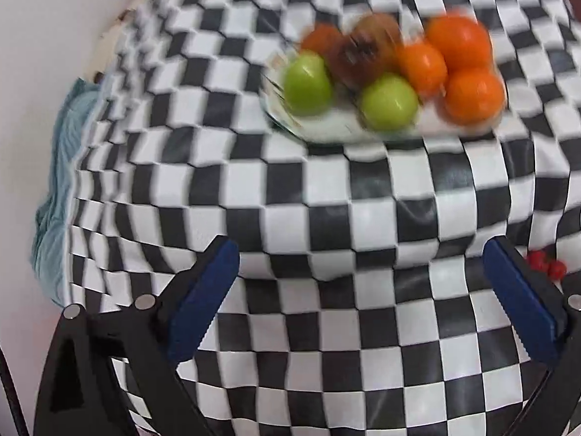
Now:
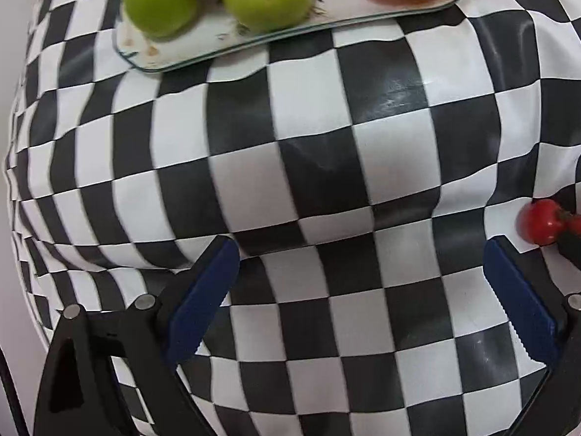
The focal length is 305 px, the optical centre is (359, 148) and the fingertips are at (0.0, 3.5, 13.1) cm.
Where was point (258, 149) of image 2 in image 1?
[382, 204]
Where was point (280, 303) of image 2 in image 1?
[358, 309]
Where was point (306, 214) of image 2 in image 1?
[402, 244]
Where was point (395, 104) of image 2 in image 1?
[457, 186]
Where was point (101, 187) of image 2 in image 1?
[249, 210]
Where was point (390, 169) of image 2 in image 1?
[452, 223]
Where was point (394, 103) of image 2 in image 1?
[456, 186]
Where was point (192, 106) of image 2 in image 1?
[337, 171]
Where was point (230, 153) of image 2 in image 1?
[364, 203]
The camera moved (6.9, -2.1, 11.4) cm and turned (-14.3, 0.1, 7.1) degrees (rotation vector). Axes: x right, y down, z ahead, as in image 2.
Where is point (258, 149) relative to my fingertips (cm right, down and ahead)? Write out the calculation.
Match in image 1: (382, 204)
Lens distortion: small
With the camera's turn undone = (382, 204) rotated by (14.3, -0.1, -7.1) degrees = (383, 124)
Shift in x = 383 − 258 = 125 px
Pixels from centre = 383 − 359 = 24 px
Depth = (focal length × move right − pixels from centre × move ahead) ÷ shift = (305 × 6.9 − 24 × 11.4) ÷ 125 = (2104.5 − 273.6) ÷ 125 = 1830.9 ÷ 125 = 14.6 cm
Right of the camera ≈ -5.0 cm
Down from the camera ≈ 0.0 cm
Offset = (right, down, depth) − fingertips = (-5.0, 0.0, 14.6) − (0.0, 3.5, 13.1) = (-5.0, -3.5, 1.5) cm
Is that point where the fingertips would close? no
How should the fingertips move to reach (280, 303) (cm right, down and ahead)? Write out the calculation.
Match in image 1: (358, 309)
Lens distortion: too large to triangulate
Estimated depth ≈ 18.0 cm
Right of the camera ≈ -5.3 cm
Down from the camera ≈ 10.3 cm
Offset = (right, down, depth) − fingertips = (-5.3, 10.3, 18.0) − (0.0, 3.5, 13.1) = (-5.3, 6.8, 4.9) cm
Is that point where the fingertips would close? no
